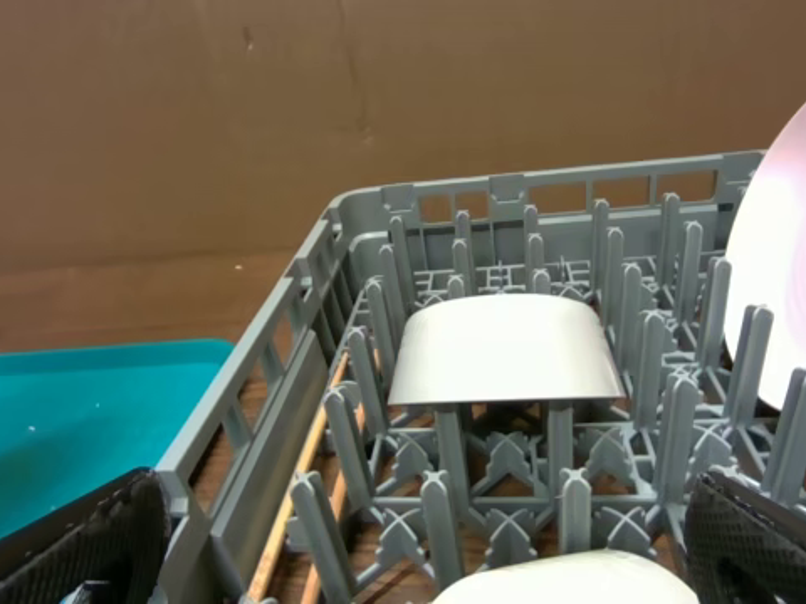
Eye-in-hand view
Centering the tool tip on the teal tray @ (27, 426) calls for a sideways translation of 12.1 in left.
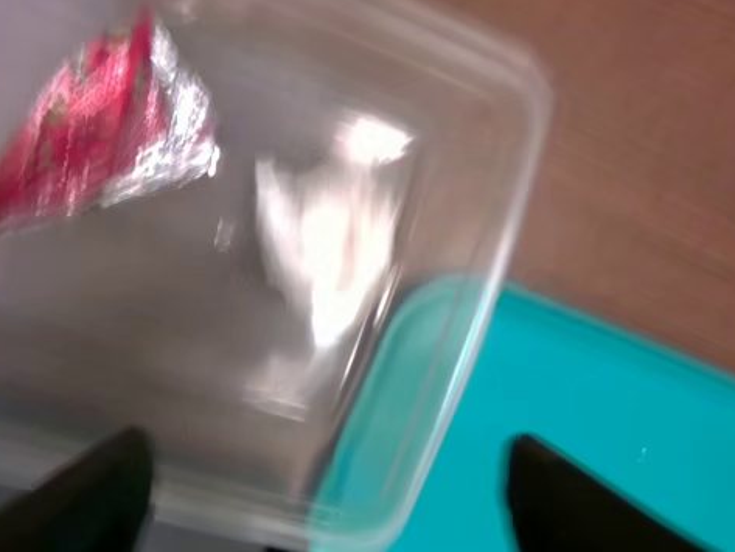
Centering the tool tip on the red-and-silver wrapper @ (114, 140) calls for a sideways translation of 4.0 in left.
